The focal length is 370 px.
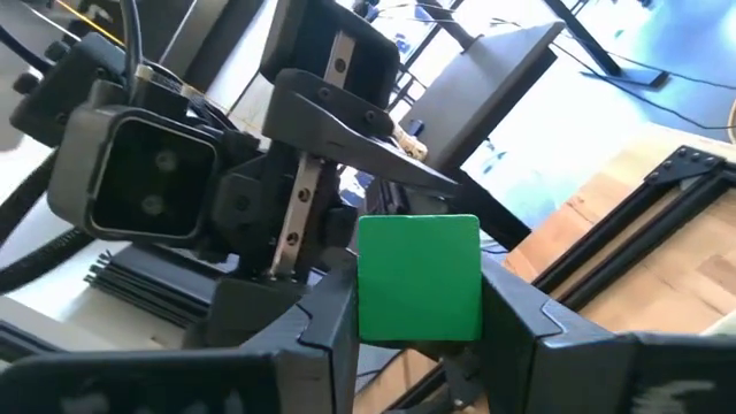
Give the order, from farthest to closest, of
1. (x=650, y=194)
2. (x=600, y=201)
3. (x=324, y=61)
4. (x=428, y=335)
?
(x=600, y=201) > (x=650, y=194) > (x=324, y=61) > (x=428, y=335)

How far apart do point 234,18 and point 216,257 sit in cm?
313.4

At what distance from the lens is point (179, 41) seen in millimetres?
2766

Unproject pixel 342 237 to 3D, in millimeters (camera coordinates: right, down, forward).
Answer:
(-16, 15, 190)

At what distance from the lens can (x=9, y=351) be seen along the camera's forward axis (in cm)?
47.3

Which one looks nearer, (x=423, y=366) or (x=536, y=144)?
(x=423, y=366)

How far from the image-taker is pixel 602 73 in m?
2.23

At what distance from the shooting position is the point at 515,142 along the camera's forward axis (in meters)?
2.55

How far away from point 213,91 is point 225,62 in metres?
0.24

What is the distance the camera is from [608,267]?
45.6cm

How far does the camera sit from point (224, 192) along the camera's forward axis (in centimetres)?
16.2

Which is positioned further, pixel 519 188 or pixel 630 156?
pixel 519 188

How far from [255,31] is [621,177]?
9.363 ft

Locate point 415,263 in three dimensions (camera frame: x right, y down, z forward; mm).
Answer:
(10, 14, 93)

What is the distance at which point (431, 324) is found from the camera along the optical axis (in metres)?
0.09

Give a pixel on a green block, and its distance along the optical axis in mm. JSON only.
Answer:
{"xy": [420, 280], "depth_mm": 93}

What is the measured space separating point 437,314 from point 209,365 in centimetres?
6.6

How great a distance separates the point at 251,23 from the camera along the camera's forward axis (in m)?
2.78
